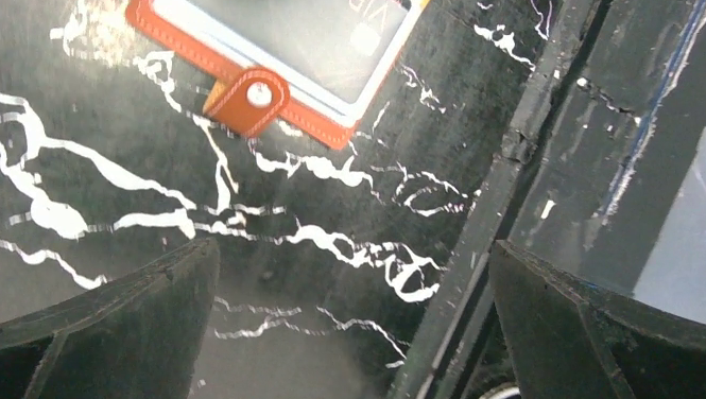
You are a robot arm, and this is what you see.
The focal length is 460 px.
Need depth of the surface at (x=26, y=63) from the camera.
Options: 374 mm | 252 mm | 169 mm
169 mm

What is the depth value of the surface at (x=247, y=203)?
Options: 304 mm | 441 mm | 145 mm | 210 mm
210 mm

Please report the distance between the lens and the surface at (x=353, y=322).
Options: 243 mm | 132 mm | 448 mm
243 mm

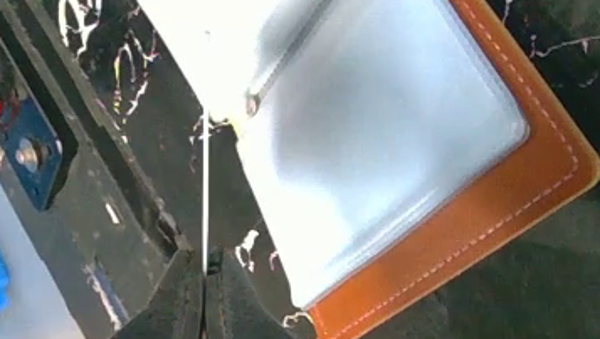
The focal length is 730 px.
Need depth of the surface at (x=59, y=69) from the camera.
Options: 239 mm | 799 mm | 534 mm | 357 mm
357 mm

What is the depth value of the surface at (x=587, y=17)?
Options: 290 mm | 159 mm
159 mm

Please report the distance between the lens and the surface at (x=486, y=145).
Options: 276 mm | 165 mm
165 mm

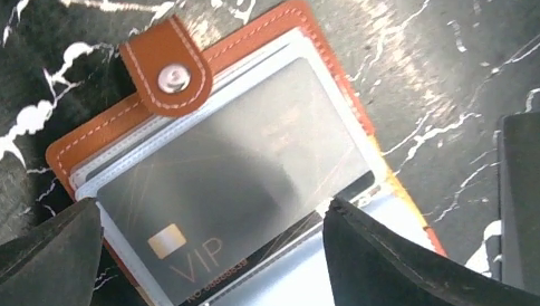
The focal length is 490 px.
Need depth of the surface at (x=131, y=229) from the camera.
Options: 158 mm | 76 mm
158 mm

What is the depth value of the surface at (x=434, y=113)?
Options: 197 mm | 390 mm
197 mm

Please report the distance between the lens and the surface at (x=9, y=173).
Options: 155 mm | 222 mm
155 mm

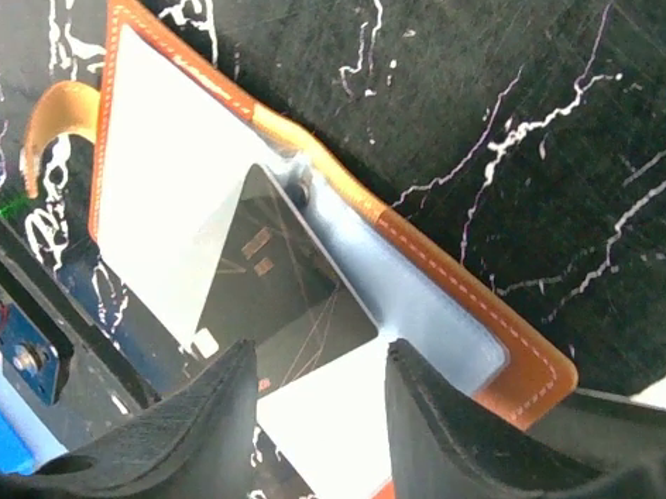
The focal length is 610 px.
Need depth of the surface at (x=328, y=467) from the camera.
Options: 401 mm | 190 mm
190 mm

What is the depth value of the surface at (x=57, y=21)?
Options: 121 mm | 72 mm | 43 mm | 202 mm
202 mm

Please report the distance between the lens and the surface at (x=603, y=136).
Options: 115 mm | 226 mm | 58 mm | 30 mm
115 mm

